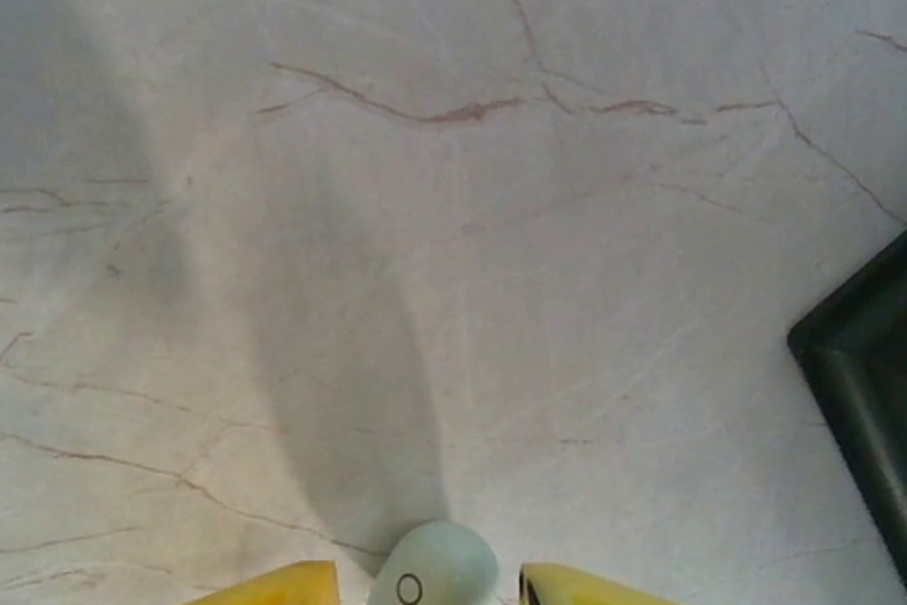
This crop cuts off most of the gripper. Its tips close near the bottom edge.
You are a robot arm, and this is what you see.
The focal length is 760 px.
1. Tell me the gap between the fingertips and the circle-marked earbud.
approximately 0.6 centimetres
